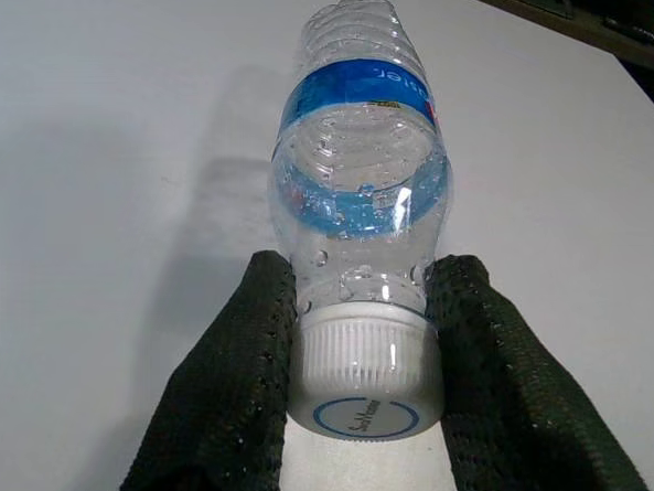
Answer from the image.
Input: Now find how far the bottle @ [360, 187] is from the point at [46, 114]. Use cm.
Output: 16.7 centimetres
Input: Is the distance from the camera to the bottle @ [360, 187] greater than the distance to the point at [174, 169]? Answer yes or no.
Output: no
Input: Give me the difference in range between the point at [46, 114] and the point at [74, 362], the first being farther. Use cm.
Output: 5.8 centimetres
